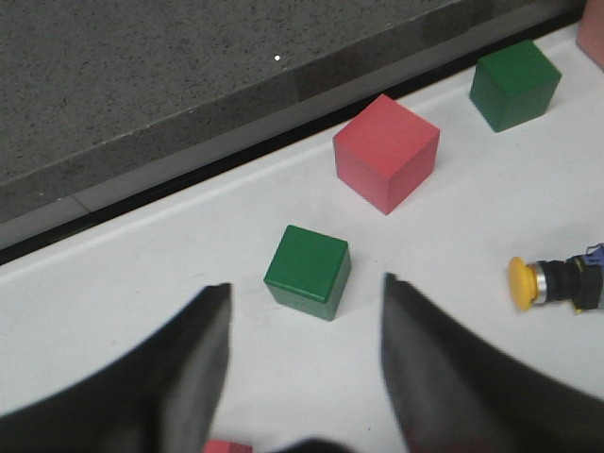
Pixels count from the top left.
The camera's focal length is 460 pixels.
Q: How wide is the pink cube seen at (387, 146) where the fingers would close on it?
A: 8.2 cm
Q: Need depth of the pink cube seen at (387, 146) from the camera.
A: 36.3 cm
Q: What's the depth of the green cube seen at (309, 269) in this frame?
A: 33.4 cm
